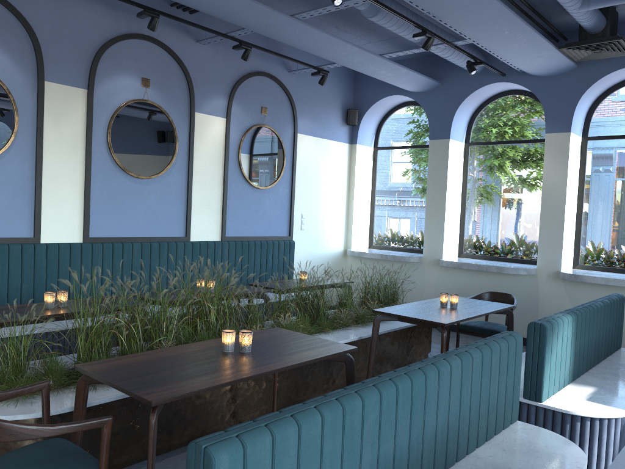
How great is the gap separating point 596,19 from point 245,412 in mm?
4997

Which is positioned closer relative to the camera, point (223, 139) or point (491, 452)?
point (491, 452)

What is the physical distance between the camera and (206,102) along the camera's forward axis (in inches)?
256

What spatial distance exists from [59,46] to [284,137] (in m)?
3.16

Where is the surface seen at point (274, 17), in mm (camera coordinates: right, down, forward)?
(-362, -2095, 5225)

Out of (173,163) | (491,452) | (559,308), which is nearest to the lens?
(491,452)

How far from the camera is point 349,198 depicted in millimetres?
8733

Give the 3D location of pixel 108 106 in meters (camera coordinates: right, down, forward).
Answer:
(-2.10, -1.32, 5.58)

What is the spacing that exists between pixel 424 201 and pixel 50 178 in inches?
210

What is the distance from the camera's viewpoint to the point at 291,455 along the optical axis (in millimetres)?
1611

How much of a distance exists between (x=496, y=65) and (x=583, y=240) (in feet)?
8.32

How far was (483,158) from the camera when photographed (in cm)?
777

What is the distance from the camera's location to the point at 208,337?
3.97 meters

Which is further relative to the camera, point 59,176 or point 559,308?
point 559,308

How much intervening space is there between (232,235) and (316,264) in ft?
5.75

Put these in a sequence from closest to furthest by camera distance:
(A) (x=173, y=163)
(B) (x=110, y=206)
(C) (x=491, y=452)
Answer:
(C) (x=491, y=452) < (B) (x=110, y=206) < (A) (x=173, y=163)

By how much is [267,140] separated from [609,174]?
172 inches

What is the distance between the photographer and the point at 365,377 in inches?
200

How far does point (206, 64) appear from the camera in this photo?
6473 mm

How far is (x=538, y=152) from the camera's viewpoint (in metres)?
7.27

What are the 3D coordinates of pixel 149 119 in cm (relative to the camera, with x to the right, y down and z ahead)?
(-178, -126, 594)

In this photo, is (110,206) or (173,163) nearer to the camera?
(110,206)

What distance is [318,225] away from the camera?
8.22 m
